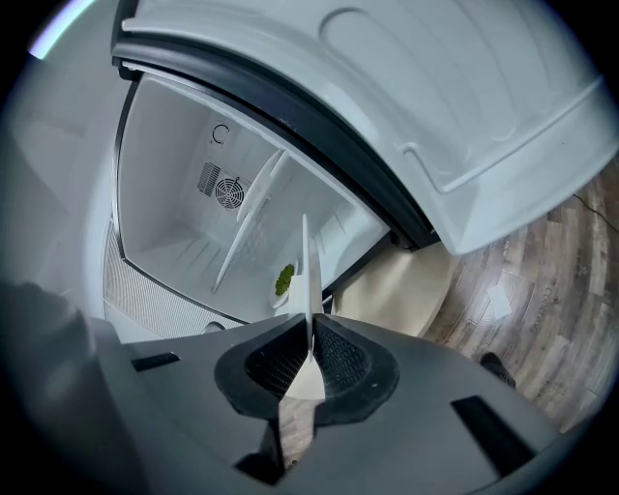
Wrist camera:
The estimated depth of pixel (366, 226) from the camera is 23.7 cm.
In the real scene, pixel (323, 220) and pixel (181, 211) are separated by 43.2 cm, point to point.
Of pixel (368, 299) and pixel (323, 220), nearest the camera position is pixel (368, 299).
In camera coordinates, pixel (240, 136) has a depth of 27.6 cm.
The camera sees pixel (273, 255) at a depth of 47.4 cm.
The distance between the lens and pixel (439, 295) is 14.1 cm.
